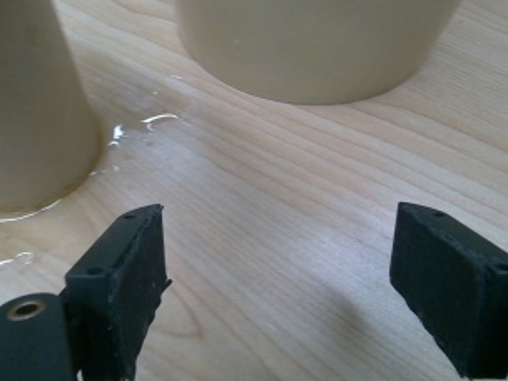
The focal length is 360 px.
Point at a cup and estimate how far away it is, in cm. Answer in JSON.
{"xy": [308, 52], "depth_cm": 13.9}
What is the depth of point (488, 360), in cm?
6.8
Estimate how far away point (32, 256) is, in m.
0.13
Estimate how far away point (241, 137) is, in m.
0.15
